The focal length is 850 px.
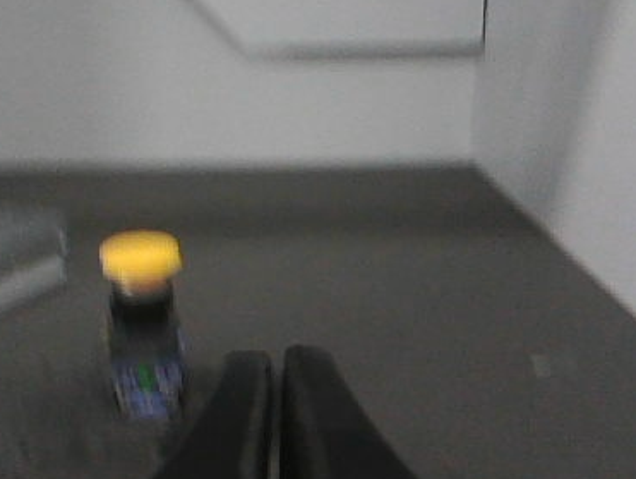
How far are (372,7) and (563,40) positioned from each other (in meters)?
0.301

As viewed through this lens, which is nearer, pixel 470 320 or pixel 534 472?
pixel 534 472

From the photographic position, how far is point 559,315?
52.9cm

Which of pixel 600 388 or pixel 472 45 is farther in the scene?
pixel 472 45

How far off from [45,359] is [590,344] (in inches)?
11.99

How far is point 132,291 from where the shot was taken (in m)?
0.400

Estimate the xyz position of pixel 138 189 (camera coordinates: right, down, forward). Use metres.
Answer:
(-0.187, -0.051, 0.871)

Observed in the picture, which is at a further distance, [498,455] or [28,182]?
[28,182]

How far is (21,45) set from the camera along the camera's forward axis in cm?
94.7

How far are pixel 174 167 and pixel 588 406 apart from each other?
0.655 meters

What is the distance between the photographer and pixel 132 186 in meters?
0.888

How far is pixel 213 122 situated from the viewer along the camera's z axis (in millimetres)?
981

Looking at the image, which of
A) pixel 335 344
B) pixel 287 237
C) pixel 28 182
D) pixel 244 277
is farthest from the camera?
pixel 28 182

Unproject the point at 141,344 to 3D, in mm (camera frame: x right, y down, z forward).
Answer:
(-86, 51, 411)

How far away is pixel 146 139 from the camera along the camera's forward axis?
0.984 m

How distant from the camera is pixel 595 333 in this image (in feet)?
1.641

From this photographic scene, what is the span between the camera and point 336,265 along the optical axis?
0.630 metres

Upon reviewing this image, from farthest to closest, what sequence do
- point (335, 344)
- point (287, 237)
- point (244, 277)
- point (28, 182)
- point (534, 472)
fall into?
point (28, 182)
point (287, 237)
point (244, 277)
point (335, 344)
point (534, 472)

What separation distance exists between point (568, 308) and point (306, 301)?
6.46 inches

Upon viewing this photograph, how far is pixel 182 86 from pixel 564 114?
0.468 metres

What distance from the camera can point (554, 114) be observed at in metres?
0.683

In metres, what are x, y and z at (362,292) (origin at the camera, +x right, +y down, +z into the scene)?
(0.030, 0.036, 0.574)

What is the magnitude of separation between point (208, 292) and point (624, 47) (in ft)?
1.035
